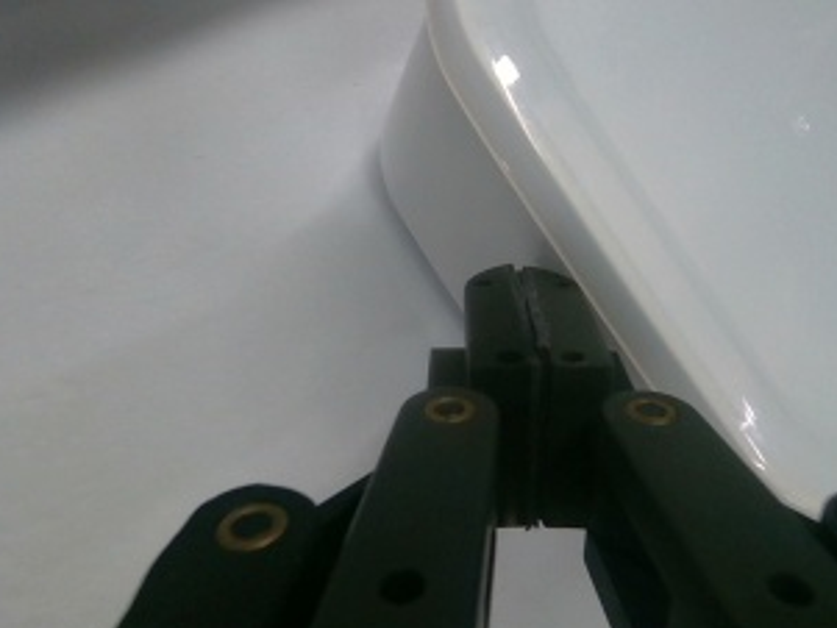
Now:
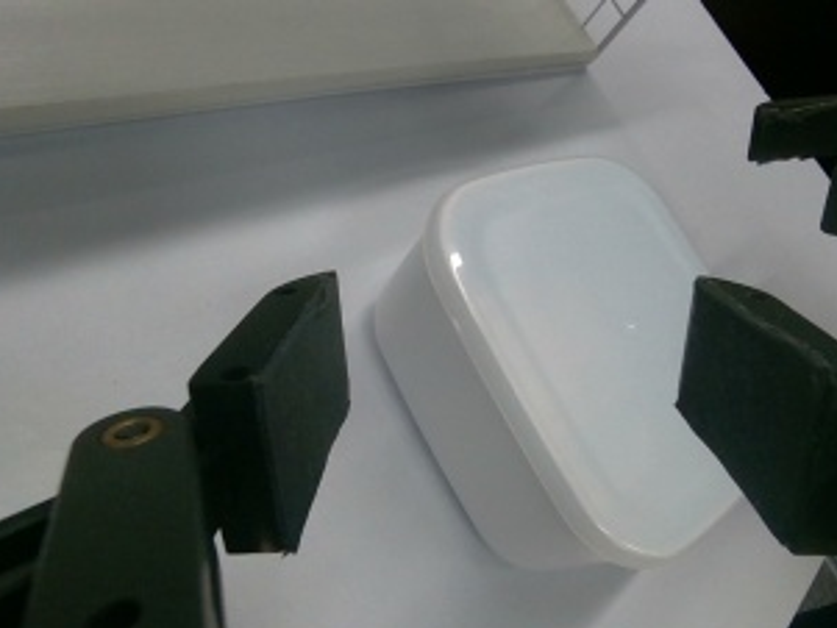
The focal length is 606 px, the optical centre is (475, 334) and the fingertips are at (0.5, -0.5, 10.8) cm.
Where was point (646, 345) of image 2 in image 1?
[826, 152]
